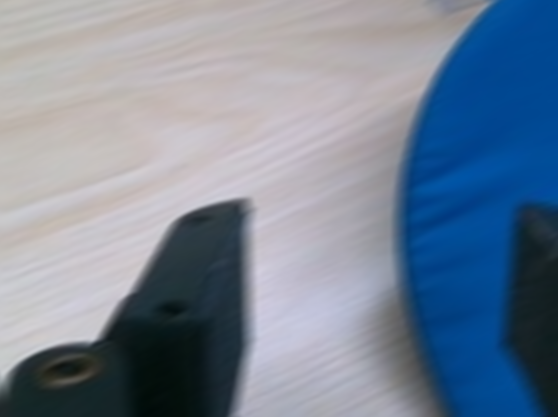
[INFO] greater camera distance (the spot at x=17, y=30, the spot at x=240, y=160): the spot at x=17, y=30
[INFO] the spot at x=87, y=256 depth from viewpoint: 17.0 cm
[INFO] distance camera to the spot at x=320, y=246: 17.2 cm
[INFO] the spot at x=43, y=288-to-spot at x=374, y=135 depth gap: 3.0 cm
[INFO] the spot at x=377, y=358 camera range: 15.3 cm
